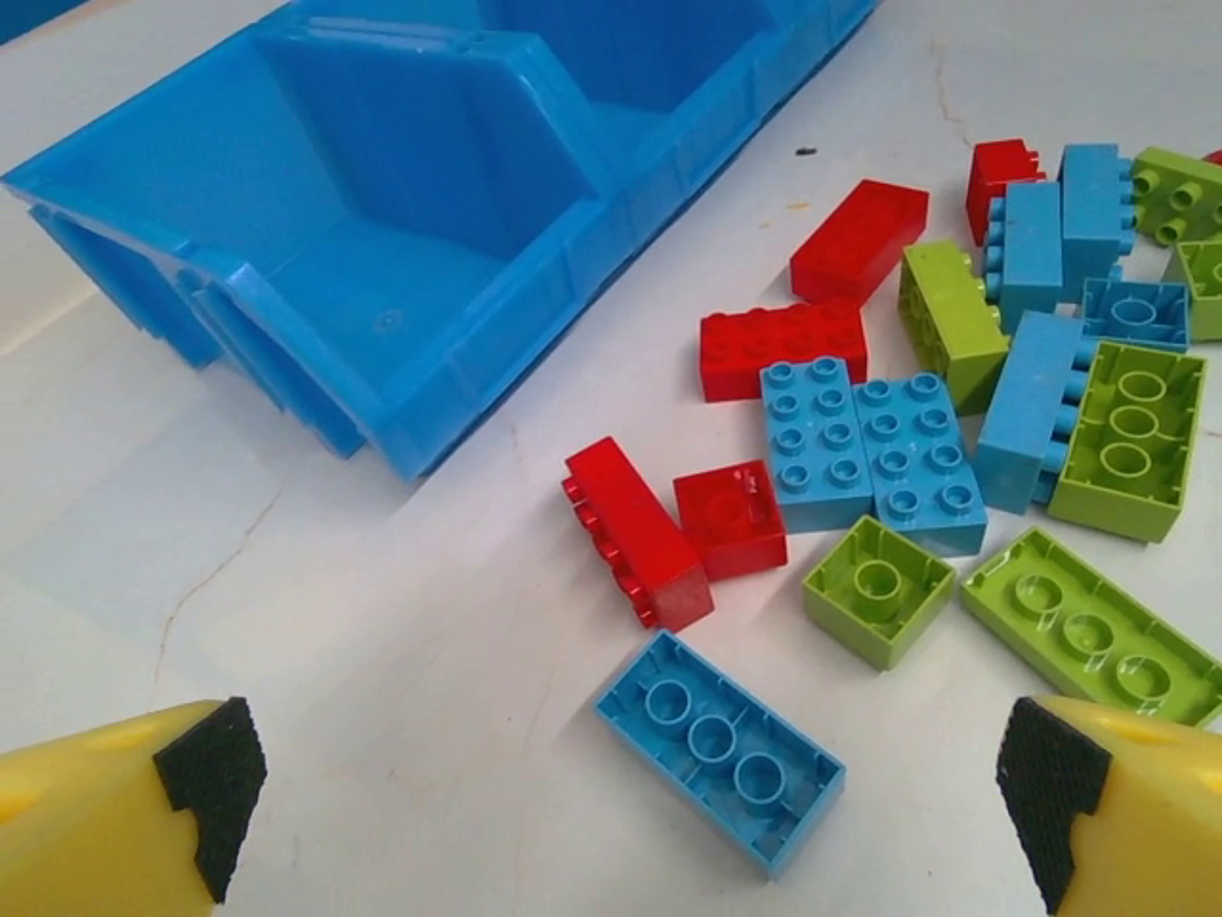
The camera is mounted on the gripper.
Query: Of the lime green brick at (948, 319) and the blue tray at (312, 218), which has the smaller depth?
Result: The lime green brick is nearer the lens.
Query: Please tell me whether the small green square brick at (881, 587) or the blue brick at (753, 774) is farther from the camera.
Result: The small green square brick is the farther one.
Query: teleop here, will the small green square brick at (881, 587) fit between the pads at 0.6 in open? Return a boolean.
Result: False
